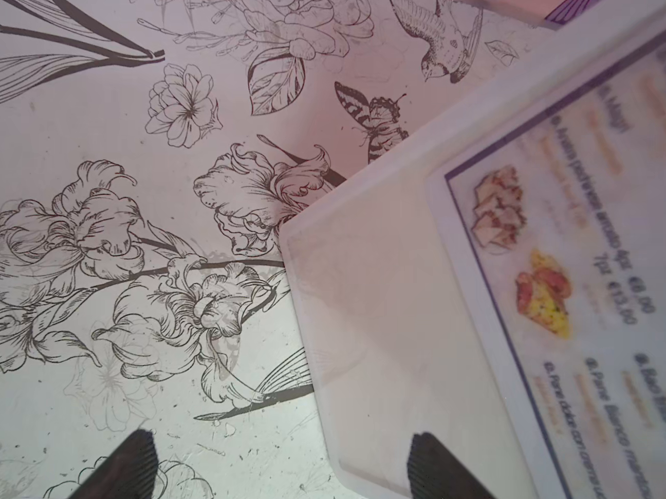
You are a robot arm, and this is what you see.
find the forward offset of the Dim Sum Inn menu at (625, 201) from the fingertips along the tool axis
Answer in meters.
0.028
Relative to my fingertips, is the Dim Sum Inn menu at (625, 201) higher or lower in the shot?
higher
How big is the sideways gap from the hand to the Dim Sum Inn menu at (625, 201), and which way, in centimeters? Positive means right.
9.3
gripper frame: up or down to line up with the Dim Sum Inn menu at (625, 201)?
up
